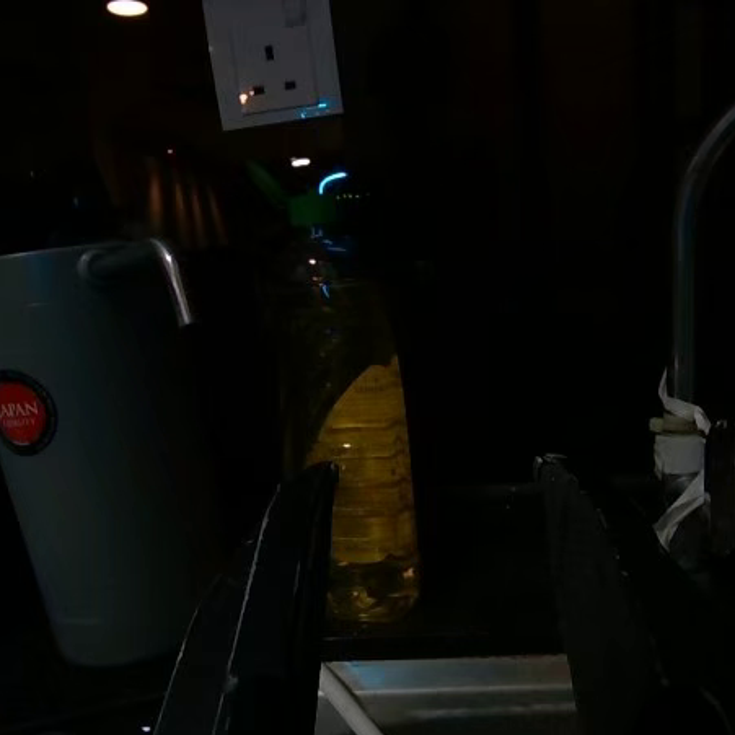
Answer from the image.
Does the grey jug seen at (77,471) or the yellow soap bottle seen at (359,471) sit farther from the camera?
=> the yellow soap bottle
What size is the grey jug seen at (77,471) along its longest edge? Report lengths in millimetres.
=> 235 mm
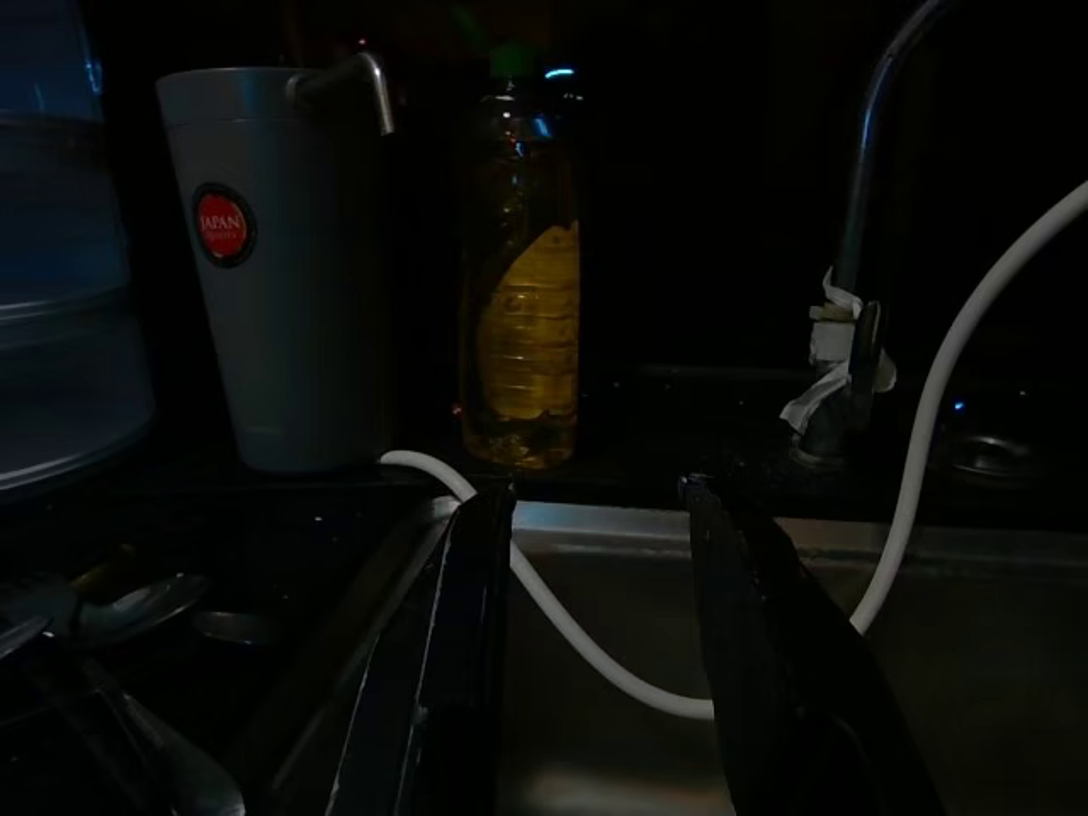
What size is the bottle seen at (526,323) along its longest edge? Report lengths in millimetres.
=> 237 mm
